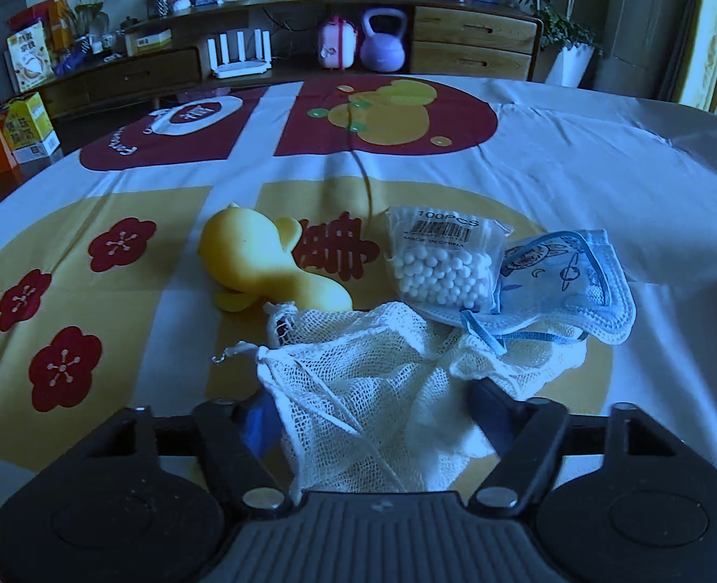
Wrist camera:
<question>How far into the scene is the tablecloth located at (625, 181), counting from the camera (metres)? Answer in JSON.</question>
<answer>{"answer_m": 0.302}</answer>
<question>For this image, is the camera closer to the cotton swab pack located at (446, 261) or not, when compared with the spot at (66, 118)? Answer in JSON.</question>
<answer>{"answer": true}</answer>
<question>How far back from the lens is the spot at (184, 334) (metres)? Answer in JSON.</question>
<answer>{"answer_m": 0.189}</answer>
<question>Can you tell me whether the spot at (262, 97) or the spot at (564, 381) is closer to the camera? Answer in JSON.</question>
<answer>{"answer": "spot at (564, 381)"}</answer>
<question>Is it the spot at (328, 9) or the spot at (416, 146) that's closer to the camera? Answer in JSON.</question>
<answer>{"answer": "spot at (416, 146)"}</answer>
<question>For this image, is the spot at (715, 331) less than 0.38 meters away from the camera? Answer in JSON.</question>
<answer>{"answer": true}</answer>
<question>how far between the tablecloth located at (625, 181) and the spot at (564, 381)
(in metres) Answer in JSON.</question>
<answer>{"answer_m": 0.249}</answer>
